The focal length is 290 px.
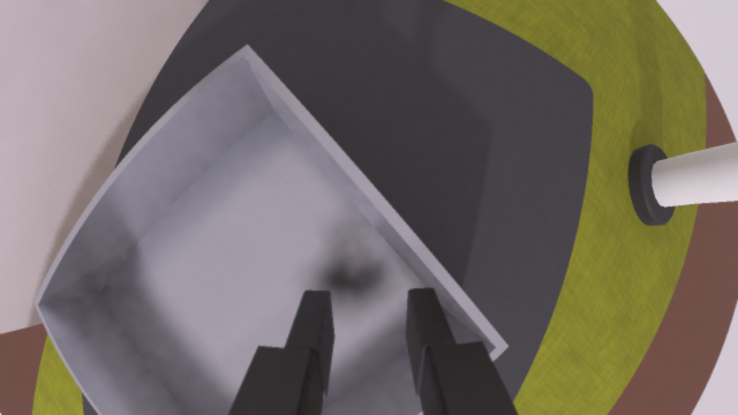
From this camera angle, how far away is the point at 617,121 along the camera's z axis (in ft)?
0.73

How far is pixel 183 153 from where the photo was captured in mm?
149

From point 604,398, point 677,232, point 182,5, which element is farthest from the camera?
point 182,5

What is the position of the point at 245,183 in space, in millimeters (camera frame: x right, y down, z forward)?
(-85, -16, 187)

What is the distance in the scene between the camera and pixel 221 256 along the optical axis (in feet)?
0.59

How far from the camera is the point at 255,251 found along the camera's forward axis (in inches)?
7.23

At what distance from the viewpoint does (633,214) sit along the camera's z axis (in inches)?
8.46

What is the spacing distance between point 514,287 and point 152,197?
0.27 meters

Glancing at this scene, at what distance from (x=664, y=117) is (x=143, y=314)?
62.3 cm

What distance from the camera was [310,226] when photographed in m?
0.19

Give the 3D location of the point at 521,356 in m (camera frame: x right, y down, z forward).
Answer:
(0.124, 0.121, 0.193)

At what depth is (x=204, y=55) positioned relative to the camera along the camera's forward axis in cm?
19.7

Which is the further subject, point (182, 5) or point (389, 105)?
point (182, 5)

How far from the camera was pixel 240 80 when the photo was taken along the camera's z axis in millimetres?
136

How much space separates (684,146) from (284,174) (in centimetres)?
52.3

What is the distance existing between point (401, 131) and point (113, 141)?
0.66 m
